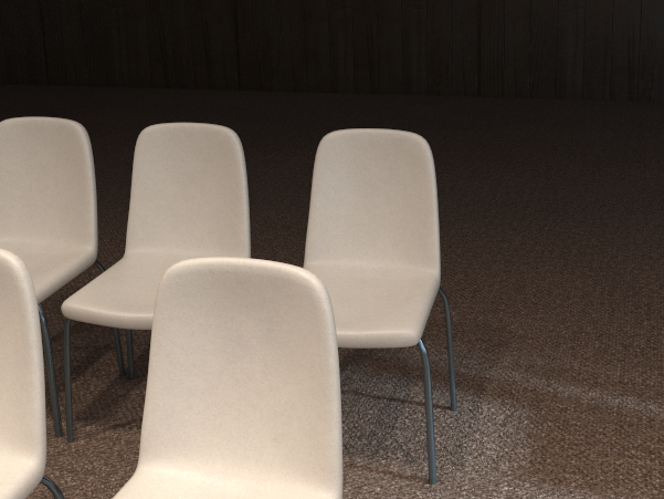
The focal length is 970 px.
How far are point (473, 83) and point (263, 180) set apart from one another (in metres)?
2.86

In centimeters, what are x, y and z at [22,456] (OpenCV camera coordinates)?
(-64, 42, 209)

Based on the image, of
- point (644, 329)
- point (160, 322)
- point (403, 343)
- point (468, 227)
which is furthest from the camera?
point (468, 227)

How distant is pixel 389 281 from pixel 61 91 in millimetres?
6558

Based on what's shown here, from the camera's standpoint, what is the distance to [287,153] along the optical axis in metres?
6.36

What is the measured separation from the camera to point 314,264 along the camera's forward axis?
306 cm

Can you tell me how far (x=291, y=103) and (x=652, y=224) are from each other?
3854mm

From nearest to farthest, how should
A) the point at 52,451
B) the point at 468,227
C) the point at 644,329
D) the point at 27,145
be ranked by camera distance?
1. the point at 52,451
2. the point at 27,145
3. the point at 644,329
4. the point at 468,227

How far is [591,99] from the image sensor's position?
25.2ft

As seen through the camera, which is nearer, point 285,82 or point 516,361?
point 516,361

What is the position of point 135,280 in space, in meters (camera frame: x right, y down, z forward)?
(-0.61, 0.09, 3.06)

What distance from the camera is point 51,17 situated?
8846 mm

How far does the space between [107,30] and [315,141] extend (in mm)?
3085

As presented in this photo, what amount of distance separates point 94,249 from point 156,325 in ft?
4.53

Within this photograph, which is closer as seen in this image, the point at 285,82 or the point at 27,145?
the point at 27,145

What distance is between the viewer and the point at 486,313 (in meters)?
3.85

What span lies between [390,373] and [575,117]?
4.25m

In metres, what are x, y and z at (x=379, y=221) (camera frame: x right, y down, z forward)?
(0.15, -0.09, 3.05)

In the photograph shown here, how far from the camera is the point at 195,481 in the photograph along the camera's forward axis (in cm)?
200

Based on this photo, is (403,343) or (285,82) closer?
(403,343)

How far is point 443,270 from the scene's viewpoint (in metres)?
4.29

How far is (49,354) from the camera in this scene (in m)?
3.02

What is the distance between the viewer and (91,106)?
8061mm
